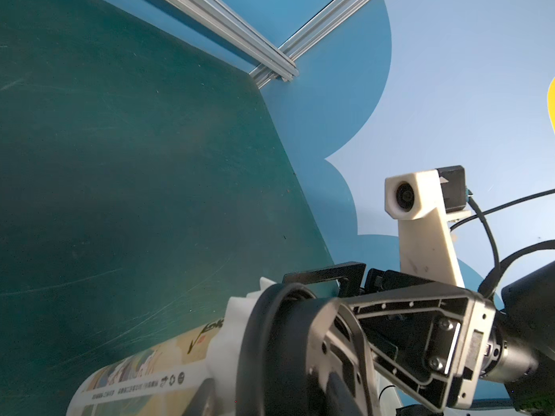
Before approaching the leak-proof paper at <236, 313>, how far must I move horizontally and vertically to be lined up?

0.5 in left; 0.5 in up

The milk tea cup at <141, 384>: nearer than 1.2 in to the end effector's fingertips?

no

How much reach is still needed along the approach axis to get level with the leak-proof paper at <236, 313>?

about 0.6 in

